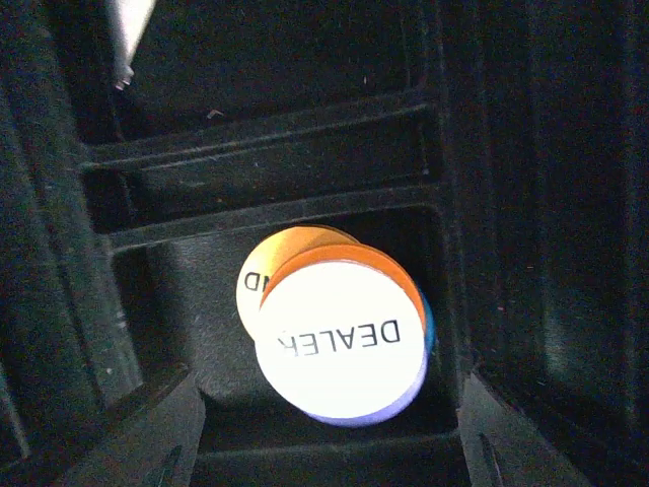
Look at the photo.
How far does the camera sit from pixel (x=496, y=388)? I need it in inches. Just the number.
3.0
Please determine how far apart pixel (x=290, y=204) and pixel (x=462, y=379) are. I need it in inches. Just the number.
2.7
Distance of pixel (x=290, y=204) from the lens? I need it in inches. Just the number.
4.5
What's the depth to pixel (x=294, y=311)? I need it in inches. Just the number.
4.3
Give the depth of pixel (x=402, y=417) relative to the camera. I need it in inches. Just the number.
4.9
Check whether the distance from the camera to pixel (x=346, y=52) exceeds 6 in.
No.
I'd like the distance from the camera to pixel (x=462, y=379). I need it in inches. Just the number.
4.3
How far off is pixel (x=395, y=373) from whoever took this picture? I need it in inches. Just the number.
4.3
